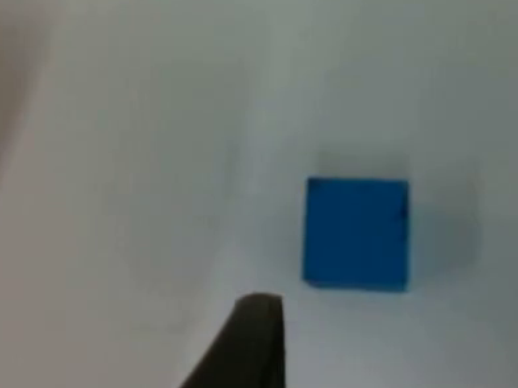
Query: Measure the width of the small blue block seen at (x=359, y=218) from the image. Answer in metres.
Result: About 0.048 m.
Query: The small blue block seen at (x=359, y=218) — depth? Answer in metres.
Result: About 0.376 m.
